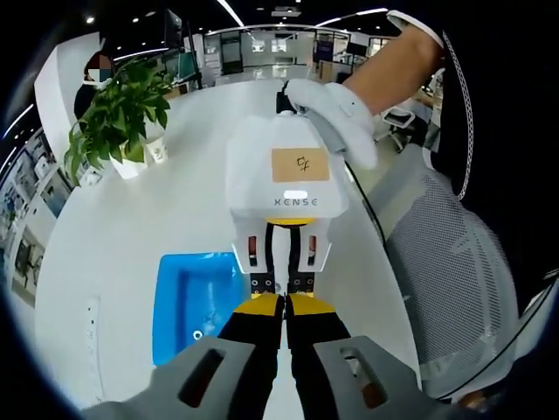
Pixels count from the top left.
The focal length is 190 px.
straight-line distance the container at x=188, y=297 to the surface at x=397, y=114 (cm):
225.4
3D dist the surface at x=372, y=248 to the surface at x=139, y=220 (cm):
49.1
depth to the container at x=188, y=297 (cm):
23.4
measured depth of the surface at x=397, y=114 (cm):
152.7
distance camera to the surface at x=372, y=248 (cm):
28.8
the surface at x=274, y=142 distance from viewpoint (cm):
8.0
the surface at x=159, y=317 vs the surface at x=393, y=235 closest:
surface at x=159, y=317
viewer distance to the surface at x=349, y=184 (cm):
39.1
